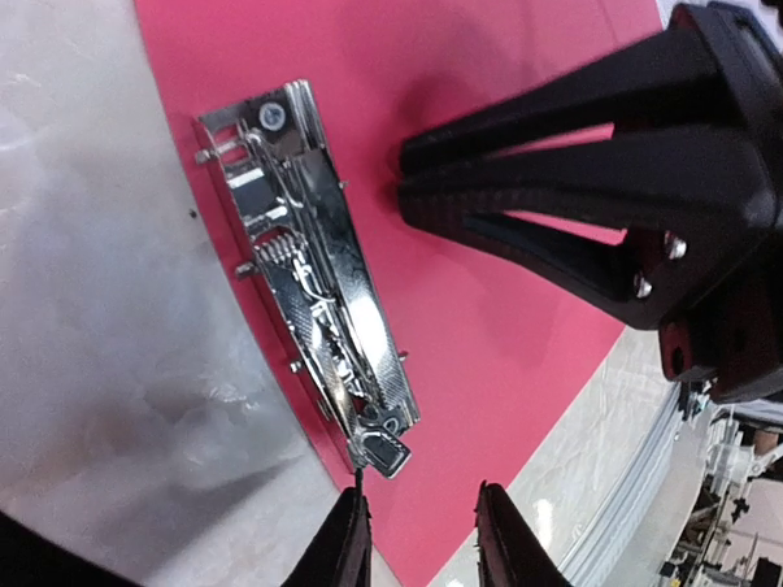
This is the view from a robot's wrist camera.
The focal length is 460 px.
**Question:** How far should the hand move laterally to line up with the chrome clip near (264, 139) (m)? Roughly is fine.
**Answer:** 0.03 m to the left

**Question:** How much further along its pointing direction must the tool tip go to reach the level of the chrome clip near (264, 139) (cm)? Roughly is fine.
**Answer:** Around 3 cm

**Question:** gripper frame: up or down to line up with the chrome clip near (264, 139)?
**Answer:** Up

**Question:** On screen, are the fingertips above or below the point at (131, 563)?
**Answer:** Above

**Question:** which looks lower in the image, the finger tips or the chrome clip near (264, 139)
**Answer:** The finger tips

